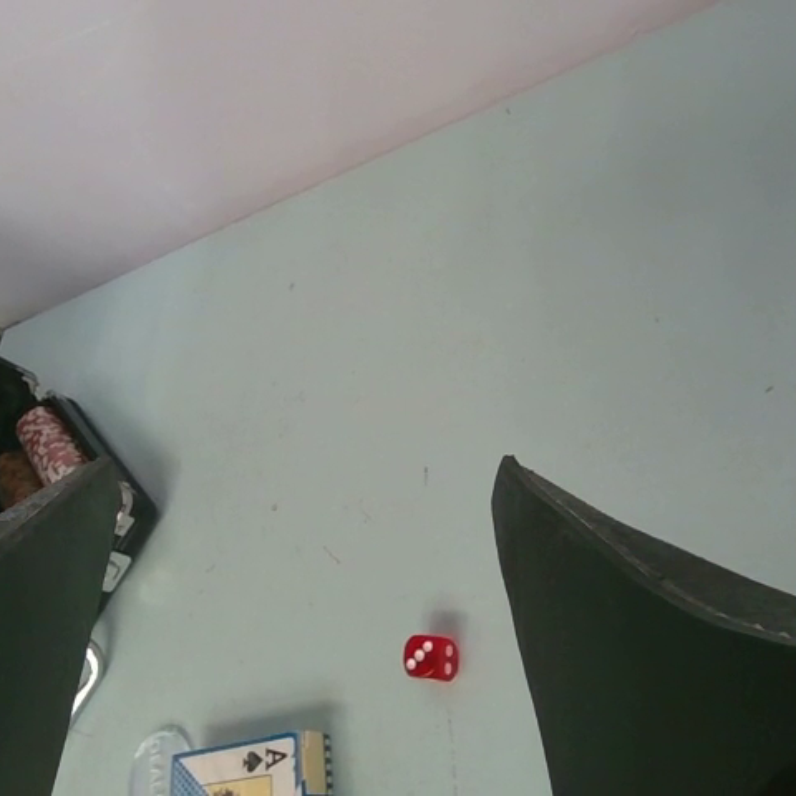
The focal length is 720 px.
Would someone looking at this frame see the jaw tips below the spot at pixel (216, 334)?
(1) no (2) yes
2
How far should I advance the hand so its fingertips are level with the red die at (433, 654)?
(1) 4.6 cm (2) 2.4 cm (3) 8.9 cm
2
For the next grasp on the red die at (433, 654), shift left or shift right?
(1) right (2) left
1
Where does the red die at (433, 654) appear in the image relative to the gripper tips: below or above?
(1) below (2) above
1
